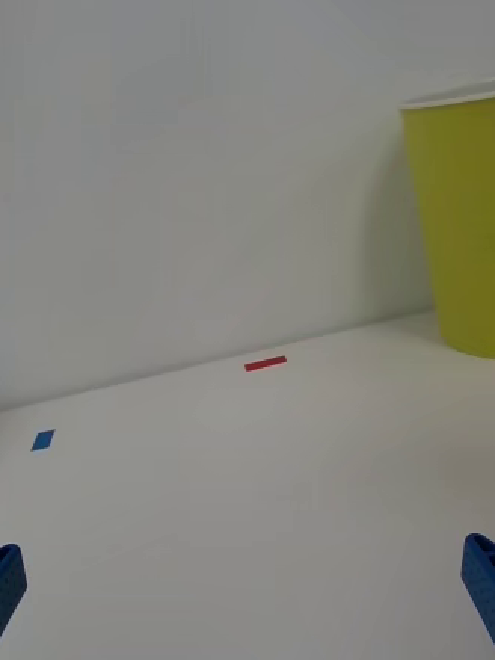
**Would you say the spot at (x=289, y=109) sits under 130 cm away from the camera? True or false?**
True

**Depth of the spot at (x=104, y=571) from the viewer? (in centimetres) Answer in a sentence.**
It's roughly 38.8 cm from the lens.

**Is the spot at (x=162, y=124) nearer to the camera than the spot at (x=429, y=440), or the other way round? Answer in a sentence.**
The spot at (x=429, y=440) is closer to the camera.

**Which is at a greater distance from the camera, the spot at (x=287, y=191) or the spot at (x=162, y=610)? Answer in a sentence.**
I think the spot at (x=287, y=191).

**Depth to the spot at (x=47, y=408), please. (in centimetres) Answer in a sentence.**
The camera is 68.1 cm from the spot at (x=47, y=408).

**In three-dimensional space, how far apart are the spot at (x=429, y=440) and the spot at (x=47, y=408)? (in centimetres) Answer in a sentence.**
It's about 43.7 cm.

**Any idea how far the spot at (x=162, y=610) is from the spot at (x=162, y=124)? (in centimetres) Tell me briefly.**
About 45.5 cm.

